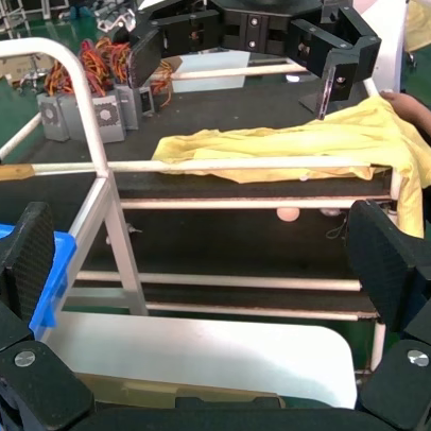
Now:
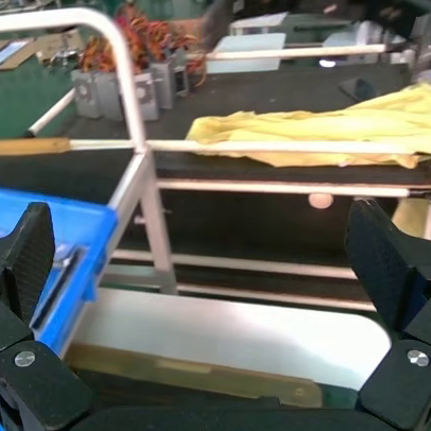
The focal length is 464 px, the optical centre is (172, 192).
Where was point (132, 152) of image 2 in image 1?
[94, 175]
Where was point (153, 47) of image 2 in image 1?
[117, 69]
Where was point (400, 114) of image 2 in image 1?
[356, 127]
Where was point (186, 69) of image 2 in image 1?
[151, 90]
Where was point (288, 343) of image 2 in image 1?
[252, 358]
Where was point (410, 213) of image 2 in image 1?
hidden
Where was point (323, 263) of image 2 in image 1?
[291, 276]
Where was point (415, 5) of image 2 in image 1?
[326, 41]
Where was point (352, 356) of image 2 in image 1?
[317, 367]
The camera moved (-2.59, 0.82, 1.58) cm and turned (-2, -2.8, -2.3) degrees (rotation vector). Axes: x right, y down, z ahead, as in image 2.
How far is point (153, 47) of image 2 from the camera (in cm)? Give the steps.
In image 1: (117, 69)
Lens distortion: small
Corrected for the turn = (117, 69) rotated by (2, 2.8, 2.3) degrees = (145, 50)
Shift in x = 145 − 153 = -8 px, too small to triangulate
Depth ≈ 148.1 cm
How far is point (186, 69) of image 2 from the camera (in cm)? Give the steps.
In image 1: (151, 90)
Lens distortion: small
Corrected for the turn = (151, 90) rotated by (2, 2.8, 2.3) degrees = (178, 73)
Shift in x = 178 − 186 = -8 px, too small to triangulate
Depth ≈ 161.6 cm
